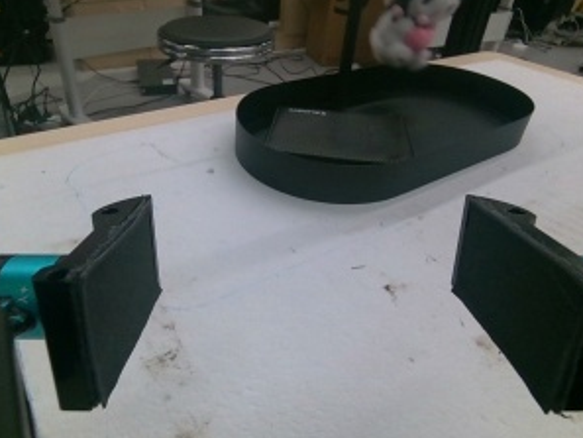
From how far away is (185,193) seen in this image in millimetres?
286

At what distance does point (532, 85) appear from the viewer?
1.789 ft

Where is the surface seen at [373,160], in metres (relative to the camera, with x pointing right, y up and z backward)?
(0.060, 0.044, -0.319)

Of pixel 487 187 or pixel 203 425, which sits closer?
pixel 203 425

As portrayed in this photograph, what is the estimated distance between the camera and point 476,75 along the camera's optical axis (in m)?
0.456

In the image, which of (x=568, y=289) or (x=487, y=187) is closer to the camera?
(x=568, y=289)

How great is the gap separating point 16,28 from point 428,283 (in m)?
2.597

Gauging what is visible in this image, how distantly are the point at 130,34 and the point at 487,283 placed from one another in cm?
187.5

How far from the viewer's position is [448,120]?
1.415 feet

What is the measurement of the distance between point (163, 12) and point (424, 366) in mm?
1856

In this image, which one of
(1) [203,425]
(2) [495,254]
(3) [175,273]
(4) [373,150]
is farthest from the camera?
(4) [373,150]

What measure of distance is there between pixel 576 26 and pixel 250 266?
14.941 feet

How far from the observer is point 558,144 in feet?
1.320

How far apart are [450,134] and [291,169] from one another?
0.645 feet

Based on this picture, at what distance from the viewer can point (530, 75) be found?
1.894 feet

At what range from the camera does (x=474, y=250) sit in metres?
0.100

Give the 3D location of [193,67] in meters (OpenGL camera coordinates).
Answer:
(-0.458, 0.703, -1.943)

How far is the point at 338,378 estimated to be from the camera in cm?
18.5

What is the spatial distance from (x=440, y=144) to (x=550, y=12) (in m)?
4.124

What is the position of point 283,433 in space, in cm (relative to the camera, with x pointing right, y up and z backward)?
(-0.3, -8.2, -16.3)

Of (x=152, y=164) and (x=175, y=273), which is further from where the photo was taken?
(x=152, y=164)

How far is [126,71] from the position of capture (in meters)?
2.250

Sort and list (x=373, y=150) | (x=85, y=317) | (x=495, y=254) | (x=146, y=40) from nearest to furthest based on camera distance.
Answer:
(x=85, y=317) → (x=495, y=254) → (x=373, y=150) → (x=146, y=40)
